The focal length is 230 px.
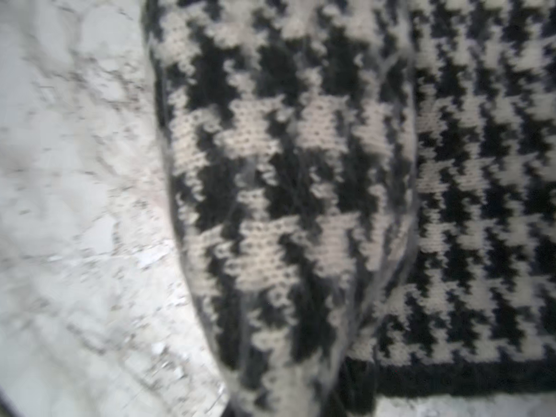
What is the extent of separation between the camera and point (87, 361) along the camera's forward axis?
14.8 cm

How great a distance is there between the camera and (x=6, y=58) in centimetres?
15.9

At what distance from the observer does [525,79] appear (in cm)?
10.6

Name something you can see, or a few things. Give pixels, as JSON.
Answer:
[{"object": "cloth", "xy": [302, 180]}]

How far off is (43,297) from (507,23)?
0.295 metres

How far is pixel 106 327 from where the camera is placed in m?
0.147

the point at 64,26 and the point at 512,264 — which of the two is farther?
the point at 64,26

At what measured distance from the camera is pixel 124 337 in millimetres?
146

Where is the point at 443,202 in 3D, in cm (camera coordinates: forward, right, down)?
(11.1, 7.8, -0.3)

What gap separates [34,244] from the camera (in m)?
0.154

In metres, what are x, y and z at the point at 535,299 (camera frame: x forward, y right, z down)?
(0.106, 0.116, 0.038)

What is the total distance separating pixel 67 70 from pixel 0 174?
0.081 metres

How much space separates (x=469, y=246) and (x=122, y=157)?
19.9 centimetres

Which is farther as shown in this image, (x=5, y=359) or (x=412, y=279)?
(x=5, y=359)

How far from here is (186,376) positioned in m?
0.141

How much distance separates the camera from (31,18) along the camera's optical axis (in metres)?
0.158

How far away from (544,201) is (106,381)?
255 millimetres
